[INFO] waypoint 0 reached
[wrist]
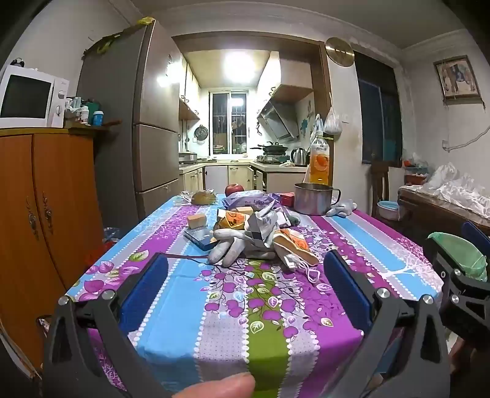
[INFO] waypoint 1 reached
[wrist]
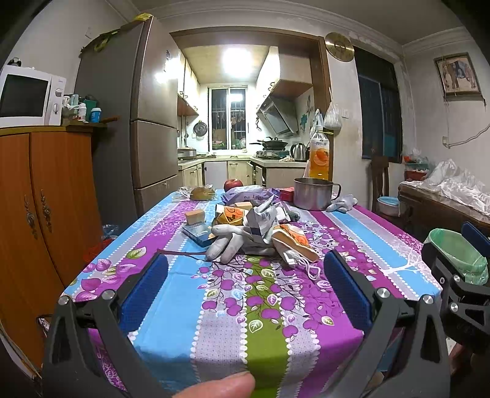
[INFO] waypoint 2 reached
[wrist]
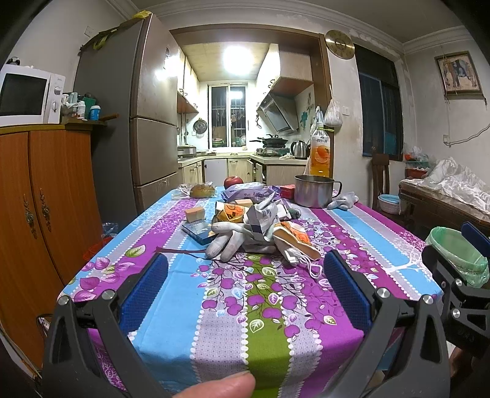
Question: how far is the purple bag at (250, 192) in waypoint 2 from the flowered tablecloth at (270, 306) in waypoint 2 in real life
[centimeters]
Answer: 44.1

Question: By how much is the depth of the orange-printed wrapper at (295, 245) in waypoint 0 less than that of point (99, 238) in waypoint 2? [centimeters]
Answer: 42.8

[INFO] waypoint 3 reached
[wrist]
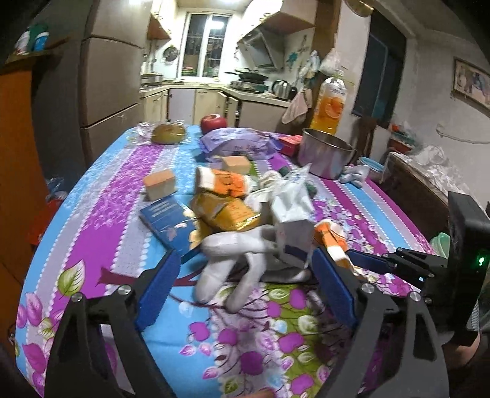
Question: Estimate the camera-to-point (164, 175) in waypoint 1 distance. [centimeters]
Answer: 112.6

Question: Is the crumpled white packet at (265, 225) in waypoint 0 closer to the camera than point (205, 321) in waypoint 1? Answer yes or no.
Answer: No.

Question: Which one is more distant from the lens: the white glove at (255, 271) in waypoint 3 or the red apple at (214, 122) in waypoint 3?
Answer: red apple

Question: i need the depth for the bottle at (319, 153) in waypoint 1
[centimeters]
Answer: 72.6

